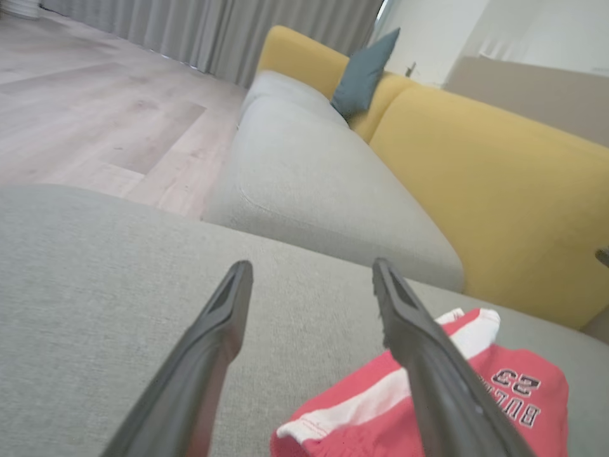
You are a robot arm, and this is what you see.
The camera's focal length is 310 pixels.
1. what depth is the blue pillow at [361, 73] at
173 centimetres
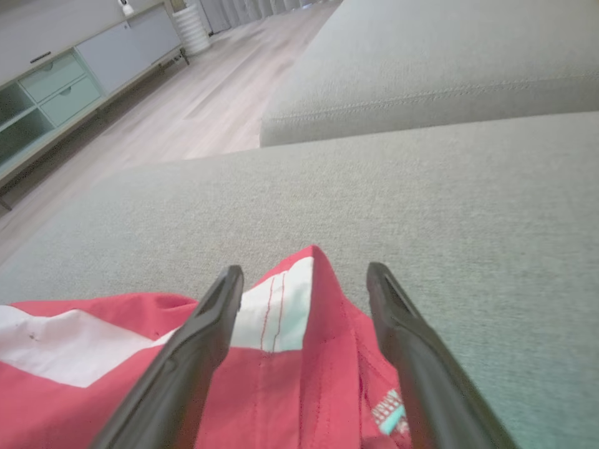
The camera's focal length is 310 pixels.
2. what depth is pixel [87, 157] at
186 centimetres
